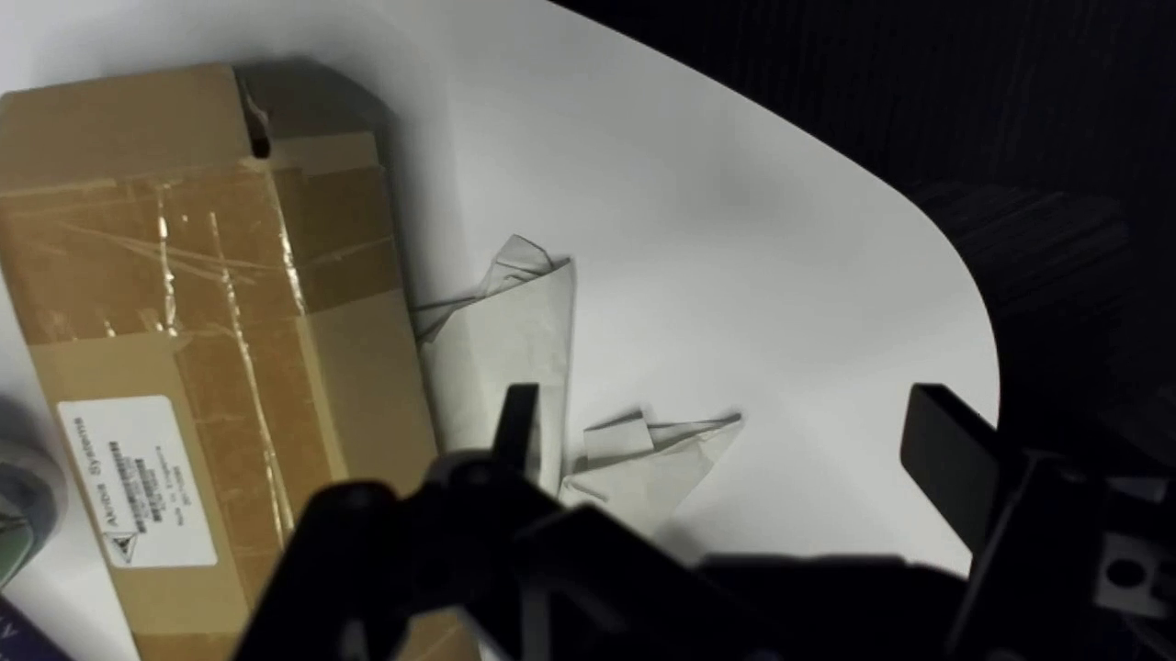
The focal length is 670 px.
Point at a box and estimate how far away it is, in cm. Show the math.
Location: (202, 274)
Edge pixels: (43, 390), (408, 321)
Size in pixels = sqrt((408 - 43)^2 + (390 - 321)^2) = 371 px
True size ≈ 14.0 cm
Distance = focal length * true size / size in pixels = 670 * 14.0 / 371 = 25.3 cm
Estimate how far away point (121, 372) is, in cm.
25.2
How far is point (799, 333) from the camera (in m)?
0.326
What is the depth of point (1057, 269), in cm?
114.9
